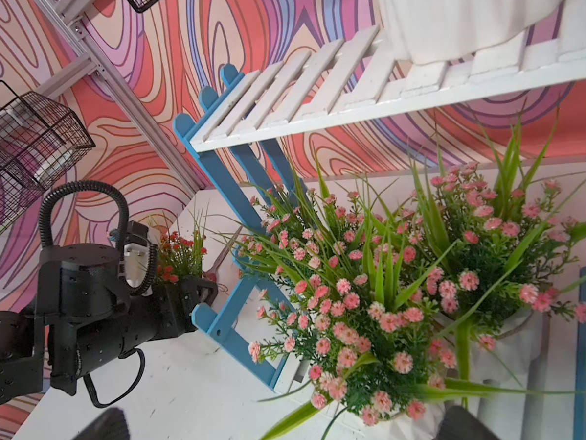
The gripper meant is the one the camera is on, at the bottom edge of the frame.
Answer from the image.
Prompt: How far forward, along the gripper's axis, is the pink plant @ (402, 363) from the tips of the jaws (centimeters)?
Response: 8.4cm.

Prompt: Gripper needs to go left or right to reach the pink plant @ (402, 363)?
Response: Right.

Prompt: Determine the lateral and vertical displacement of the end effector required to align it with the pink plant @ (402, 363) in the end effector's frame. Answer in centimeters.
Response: Right: 6.8cm and down: 6.4cm.

